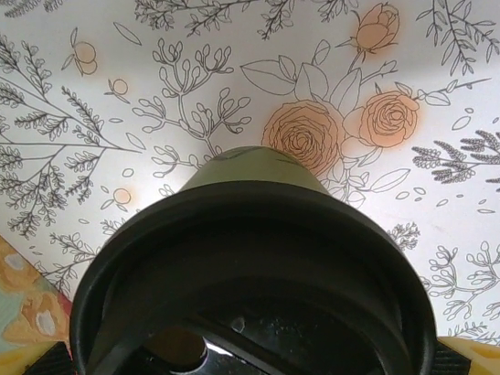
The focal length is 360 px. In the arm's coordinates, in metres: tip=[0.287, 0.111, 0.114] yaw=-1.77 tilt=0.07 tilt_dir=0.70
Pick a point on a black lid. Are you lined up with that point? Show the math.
Black lid: at (250, 274)
Spot straight below the gripper: (247, 355)
Error right in the image ≈ 0.001 m
Error up in the image ≈ 0.035 m
Image right, in the arm's axes = (cos(yaw), sin(yaw)) = (cos(-1.77), sin(-1.77)) = (-0.198, -0.980)
Image up, in the arm's axes = (-sin(yaw), cos(yaw)) = (0.980, -0.198)
Move = error right · image right + error up · image up = 0.001 · (-0.198, -0.980) + 0.035 · (0.980, -0.198) = (0.034, -0.008) m
Target = tip + move = (0.287, 0.111) + (0.034, -0.008) = (0.321, 0.103) m
Length of the move = √(0.034² + (-0.008)²) = 0.035 m
Lined up (within 0.02 m)? 0.035 ≥ 0.02, so no
